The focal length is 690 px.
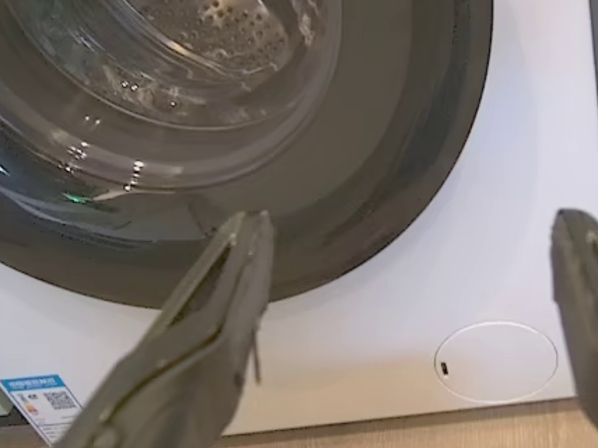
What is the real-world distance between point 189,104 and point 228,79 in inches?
1.58

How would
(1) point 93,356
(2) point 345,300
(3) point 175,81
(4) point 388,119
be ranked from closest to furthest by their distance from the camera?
(4) point 388,119 → (3) point 175,81 → (2) point 345,300 → (1) point 93,356

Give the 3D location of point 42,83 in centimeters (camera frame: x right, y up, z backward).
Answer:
(-19.7, 11.1, -55.9)

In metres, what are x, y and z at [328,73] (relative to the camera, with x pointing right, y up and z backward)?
(0.020, 0.105, -0.477)

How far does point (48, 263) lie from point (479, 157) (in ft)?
1.165

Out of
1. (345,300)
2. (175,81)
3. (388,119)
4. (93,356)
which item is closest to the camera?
(388,119)

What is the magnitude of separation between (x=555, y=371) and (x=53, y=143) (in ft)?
1.571

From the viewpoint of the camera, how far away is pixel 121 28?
0.524m

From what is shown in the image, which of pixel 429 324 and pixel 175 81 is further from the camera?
pixel 429 324

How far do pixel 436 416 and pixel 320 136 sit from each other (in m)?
0.364

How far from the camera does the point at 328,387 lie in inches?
27.27

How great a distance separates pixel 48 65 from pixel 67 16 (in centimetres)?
4.6

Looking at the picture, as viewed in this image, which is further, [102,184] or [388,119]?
[102,184]

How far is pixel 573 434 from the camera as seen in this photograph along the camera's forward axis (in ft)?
2.174

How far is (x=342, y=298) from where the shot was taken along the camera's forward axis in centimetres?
61.6

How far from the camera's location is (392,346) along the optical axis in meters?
0.645

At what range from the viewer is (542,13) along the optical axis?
43.5 cm

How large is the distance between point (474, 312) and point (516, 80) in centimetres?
22.6

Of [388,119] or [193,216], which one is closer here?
[388,119]

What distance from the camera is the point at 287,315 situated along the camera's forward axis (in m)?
0.638

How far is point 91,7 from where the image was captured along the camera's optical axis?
0.518 m

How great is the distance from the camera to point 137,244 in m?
0.582

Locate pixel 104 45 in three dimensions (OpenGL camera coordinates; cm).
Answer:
(-14.6, 13.6, -53.5)
